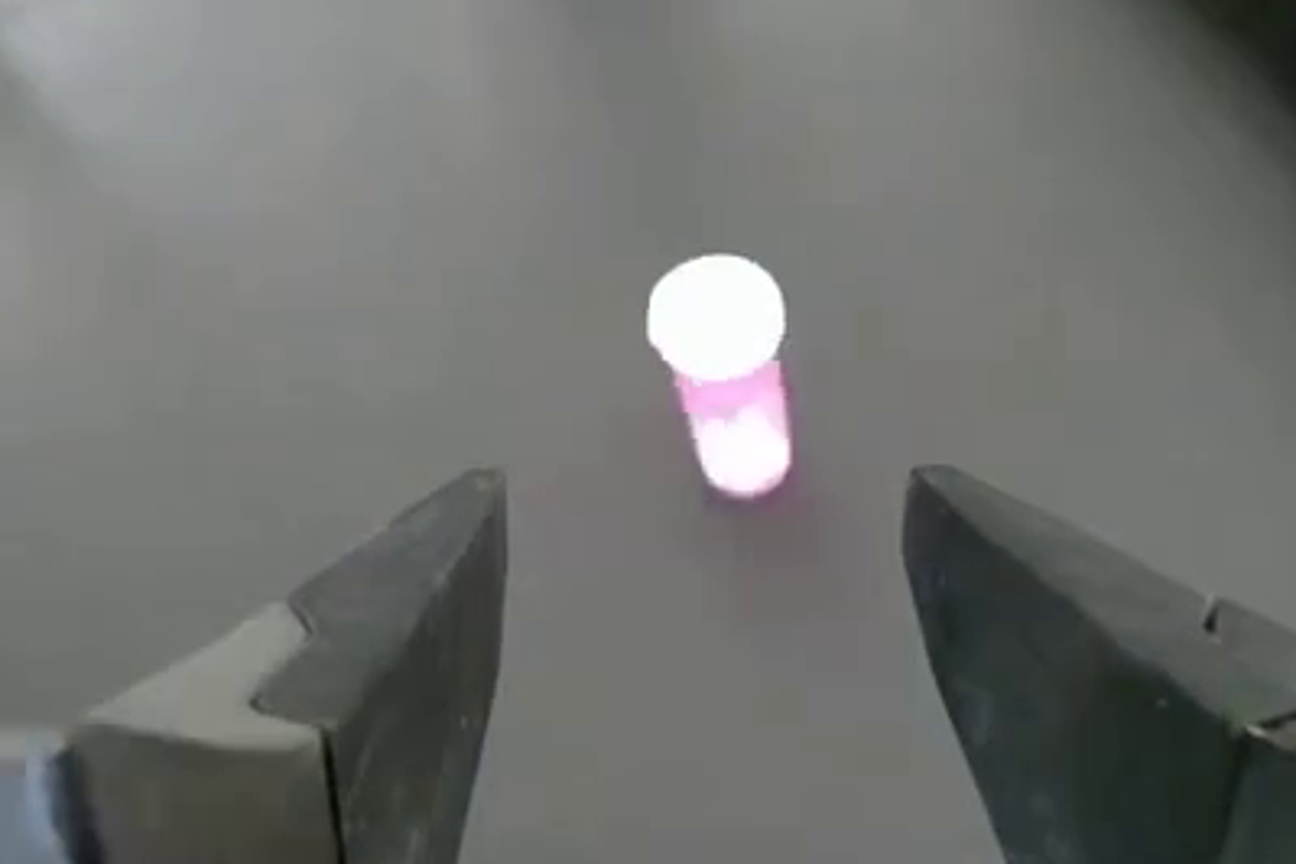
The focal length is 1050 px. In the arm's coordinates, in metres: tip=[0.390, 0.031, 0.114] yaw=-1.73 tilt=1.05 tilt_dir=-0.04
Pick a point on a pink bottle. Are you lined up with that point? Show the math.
Pink bottle: pixel (716, 303)
Spot straight below the gripper: (785, 811)
Offset right in the image ≈ -0.001 m
Offset up in the image ≈ 0.079 m
Image right, in the arm's axes = (cos(yaw), sin(yaw)) = (cos(-1.73), sin(-1.73)) = (-0.159, -0.987)
Image up, in the arm's axes = (-sin(yaw), cos(yaw)) = (0.987, -0.159)
Move = offset right × image right + offset up × image up = -0.001 × (-0.159, -0.987) + 0.079 × (0.987, -0.159) = (0.078, -0.012) m
Goal = tip + move = (0.390, 0.031) + (0.078, -0.012) = (0.468, 0.019) m
Length of the move = √(0.078² + (-0.012)²) = 0.079 m
Lined up (within 0.02 m)? 0.079 ≥ 0.02, so no
